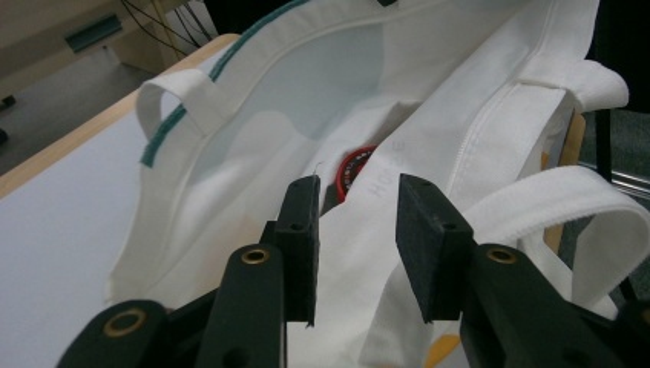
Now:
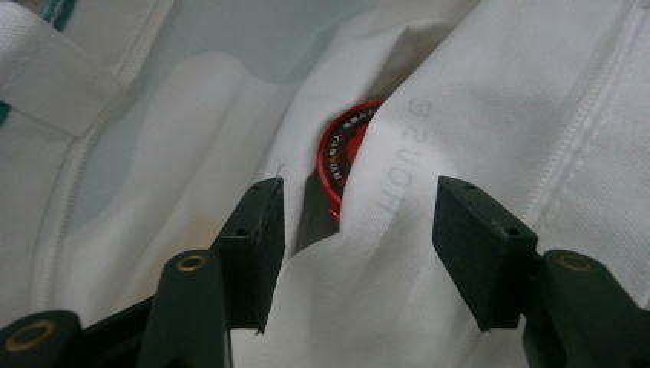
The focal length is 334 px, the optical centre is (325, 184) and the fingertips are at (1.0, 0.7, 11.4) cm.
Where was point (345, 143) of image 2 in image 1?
[356, 167]
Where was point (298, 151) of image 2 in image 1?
[327, 164]
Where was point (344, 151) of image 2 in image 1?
[354, 172]
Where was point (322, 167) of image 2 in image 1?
[339, 181]
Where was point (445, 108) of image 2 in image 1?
[411, 144]
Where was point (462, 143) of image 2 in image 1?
[421, 162]
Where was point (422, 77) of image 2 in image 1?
[400, 129]
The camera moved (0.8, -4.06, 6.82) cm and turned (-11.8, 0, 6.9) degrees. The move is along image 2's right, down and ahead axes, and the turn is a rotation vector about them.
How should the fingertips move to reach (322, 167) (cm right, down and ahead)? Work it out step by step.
In image 1: (339, 181)
Lens distortion: small
Corrected for the turn = (339, 181) rotated by (11.8, 0, -6.9) degrees = (335, 110)
Disparity in y = 110 - 167 = -57 px
Pixels from centre = 110 - 184 = -74 px
Depth = (focal length * move down - pixels from centre * move ahead) / disparity = (334 * (-4.06) - (-74) * 6.82) / (-57) = (-1356.04 - (-504.68)) / (-57) = -851.36 / (-57) = 14.9 cm
Right of the camera = (x - centre x) * depth / focal length = (322 - 325) * 14.9 / 334 = -0.1 cm
Down from the camera = (y - centre y) * depth / focal length = (167 - 184) * 14.9 / 334 = -0.8 cm
From the fingertips = (right, down, depth) - fingertips = (-0.1, -0.8, 14.9) - (1.0, 0.7, 11.4) = (-1.1, -1.5, 3.5) cm
Would closing now pinch that exact spot? no
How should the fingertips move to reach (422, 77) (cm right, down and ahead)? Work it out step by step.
In image 1: (400, 129)
Lens distortion: small
Corrected for the turn = (400, 129) rotated by (11.8, 0, -6.9) degrees = (393, 46)
Disparity in y = 46 - 77 = -31 px
Pixels from centre = 46 - 184 = -138 px
Depth = (focal length * move down - pixels from centre * move ahead) / disparity = (334 * (-4.06) - (-138) * 6.82) / (-31) = (-1356.04 - (-941.16)) / (-31) = -414.88 / (-31) = 13.4 cm
Right of the camera = (x - centre x) * depth / focal length = (422 - 325) * 13.4 / 334 = 3.9 cm
Down from the camera = (y - centre y) * depth / focal length = (77 - 184) * 13.4 / 334 = -4.3 cm
From the fingertips = (right, down, depth) - fingertips = (3.9, -4.3, 13.4) - (1.0, 0.7, 11.4) = (2.9, -5.0, 2.0) cm
Would closing now pinch that exact spot? no
